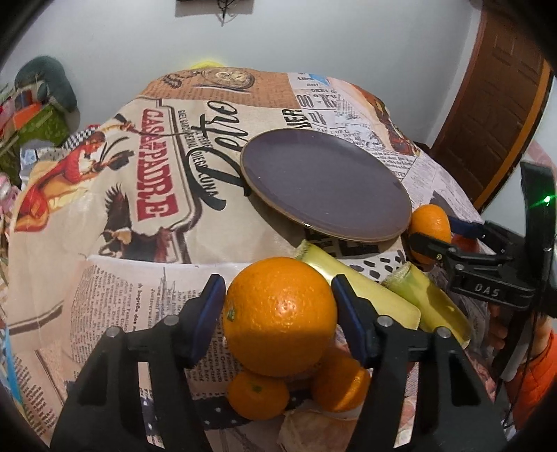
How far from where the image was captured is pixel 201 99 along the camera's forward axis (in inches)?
13.21

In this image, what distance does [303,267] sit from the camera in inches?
4.06

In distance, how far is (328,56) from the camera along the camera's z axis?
100.4 cm

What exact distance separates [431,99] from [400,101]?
1.344ft

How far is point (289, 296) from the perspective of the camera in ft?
0.289

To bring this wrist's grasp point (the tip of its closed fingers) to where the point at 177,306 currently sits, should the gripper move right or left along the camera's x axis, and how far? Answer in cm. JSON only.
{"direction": "left", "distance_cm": 7.0}

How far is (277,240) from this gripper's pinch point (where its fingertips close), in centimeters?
5.0

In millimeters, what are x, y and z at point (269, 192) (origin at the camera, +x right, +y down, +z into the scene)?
(-8, -28, 183)

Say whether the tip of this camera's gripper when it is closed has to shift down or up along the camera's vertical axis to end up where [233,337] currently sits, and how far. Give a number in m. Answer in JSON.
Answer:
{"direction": "down", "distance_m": 0.018}

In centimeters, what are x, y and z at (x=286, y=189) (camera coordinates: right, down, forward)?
(0.7, -3.3, 20.6)

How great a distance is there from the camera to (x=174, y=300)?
0.423 ft

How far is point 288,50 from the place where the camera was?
36.97 inches

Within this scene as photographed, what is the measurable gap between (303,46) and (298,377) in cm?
141.2

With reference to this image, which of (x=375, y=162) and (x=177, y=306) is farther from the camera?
(x=375, y=162)

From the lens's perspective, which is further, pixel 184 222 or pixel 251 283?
pixel 184 222

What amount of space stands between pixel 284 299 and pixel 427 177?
0.346 meters

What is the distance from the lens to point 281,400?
0.086m

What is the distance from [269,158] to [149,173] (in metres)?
0.133

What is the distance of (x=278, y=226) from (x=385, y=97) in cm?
170.5

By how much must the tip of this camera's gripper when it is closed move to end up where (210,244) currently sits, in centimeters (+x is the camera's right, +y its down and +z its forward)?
(-5.4, -1.8, 3.1)

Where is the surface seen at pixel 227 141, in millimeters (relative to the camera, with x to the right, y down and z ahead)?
(-69, -110, 264)

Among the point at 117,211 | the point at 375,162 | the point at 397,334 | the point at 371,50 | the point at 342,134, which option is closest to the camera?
the point at 397,334

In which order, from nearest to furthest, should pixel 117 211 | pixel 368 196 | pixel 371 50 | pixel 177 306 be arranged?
1. pixel 177 306
2. pixel 117 211
3. pixel 368 196
4. pixel 371 50

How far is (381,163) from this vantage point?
0.870ft

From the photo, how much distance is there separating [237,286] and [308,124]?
31.8 cm

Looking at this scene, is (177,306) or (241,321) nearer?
(241,321)

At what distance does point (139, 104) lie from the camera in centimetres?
26.9
